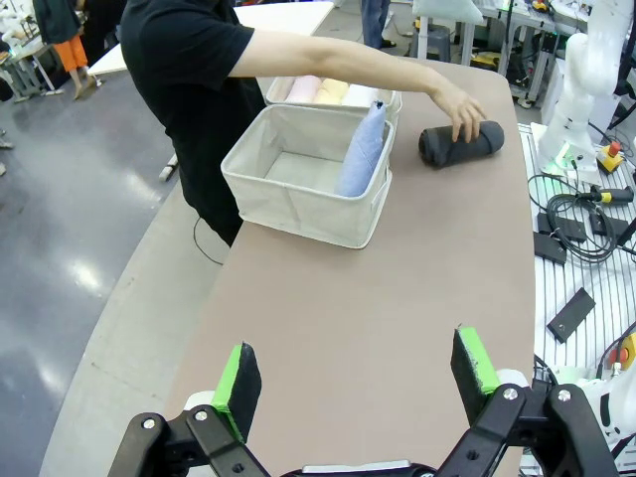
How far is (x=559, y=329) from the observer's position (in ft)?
2.16

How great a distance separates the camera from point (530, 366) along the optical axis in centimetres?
51.2

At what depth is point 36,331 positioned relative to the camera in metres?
1.64

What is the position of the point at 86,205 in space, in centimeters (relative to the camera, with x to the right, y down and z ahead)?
(-161.0, -26.1, 217.0)

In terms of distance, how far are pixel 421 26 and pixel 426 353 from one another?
2.20 m

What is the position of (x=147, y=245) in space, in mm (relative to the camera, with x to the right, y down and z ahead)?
(-942, 20, 1867)

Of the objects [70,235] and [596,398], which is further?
[70,235]

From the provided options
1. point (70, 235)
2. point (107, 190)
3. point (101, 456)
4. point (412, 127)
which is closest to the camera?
point (412, 127)

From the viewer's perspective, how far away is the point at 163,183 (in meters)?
2.16

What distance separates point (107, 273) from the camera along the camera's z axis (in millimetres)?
1809

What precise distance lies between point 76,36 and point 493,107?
12.526 feet

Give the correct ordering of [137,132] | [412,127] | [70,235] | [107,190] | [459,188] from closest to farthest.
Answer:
1. [459,188]
2. [412,127]
3. [70,235]
4. [107,190]
5. [137,132]

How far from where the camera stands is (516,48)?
2194 mm

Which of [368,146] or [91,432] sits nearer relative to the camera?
[368,146]

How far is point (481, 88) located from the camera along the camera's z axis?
36.77 inches

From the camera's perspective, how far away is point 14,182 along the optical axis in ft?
8.33

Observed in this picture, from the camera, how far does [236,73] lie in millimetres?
577

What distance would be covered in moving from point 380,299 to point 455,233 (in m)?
0.21

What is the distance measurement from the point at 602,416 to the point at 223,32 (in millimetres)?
909

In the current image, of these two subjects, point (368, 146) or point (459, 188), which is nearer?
point (368, 146)

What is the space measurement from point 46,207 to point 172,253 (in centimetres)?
144.0

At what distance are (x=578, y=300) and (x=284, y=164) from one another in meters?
0.77

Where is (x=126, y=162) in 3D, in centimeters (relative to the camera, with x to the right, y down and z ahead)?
(-139.4, -58.7, 235.8)
